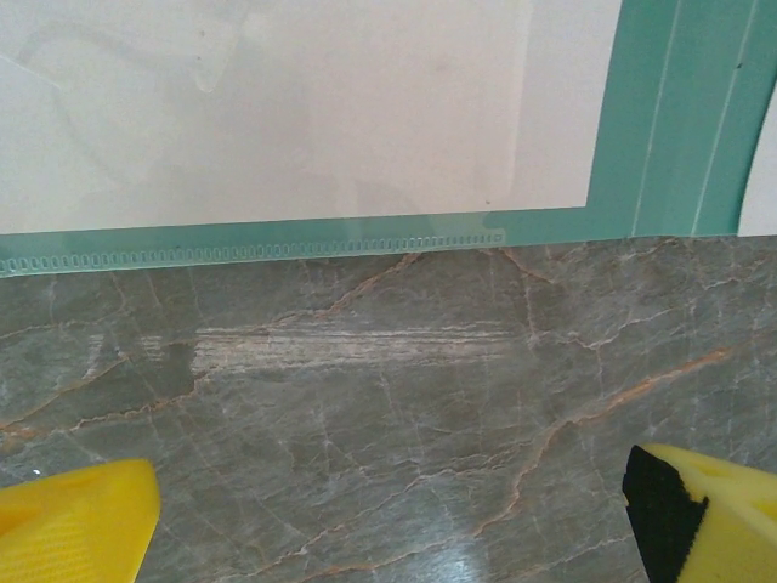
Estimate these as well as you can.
Sweeping across the picture rightward, which of the file at [304, 109] or the folder at [680, 122] gets touched last? the folder
Suppose the folder at [680, 122] is pushed on its right side, camera view. Does it slide toward the file at [304, 109]? yes
